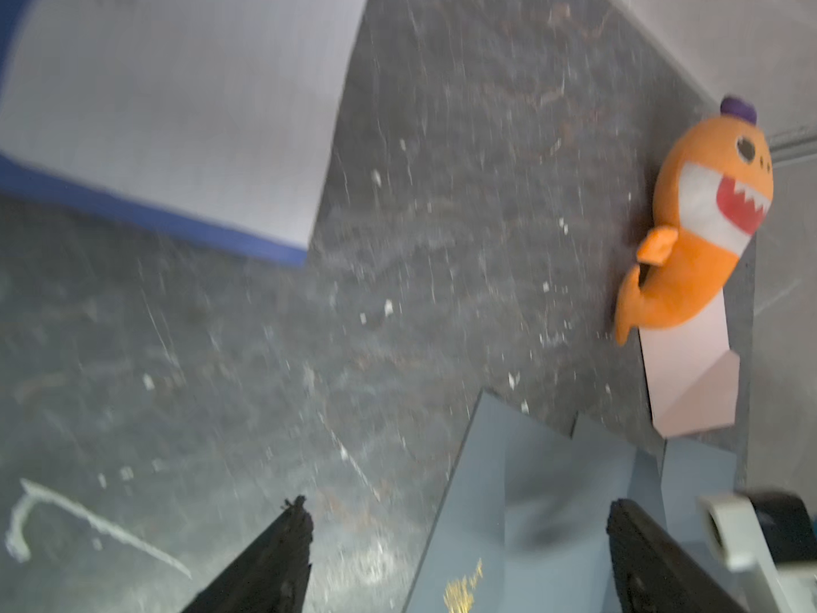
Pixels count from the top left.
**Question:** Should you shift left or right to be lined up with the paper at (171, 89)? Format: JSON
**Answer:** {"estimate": "left"}

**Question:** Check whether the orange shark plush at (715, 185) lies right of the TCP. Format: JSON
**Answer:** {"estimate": true}

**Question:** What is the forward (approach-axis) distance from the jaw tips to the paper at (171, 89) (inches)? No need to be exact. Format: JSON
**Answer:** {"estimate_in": 5}

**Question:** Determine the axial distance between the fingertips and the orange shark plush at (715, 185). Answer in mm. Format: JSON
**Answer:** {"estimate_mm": 283}

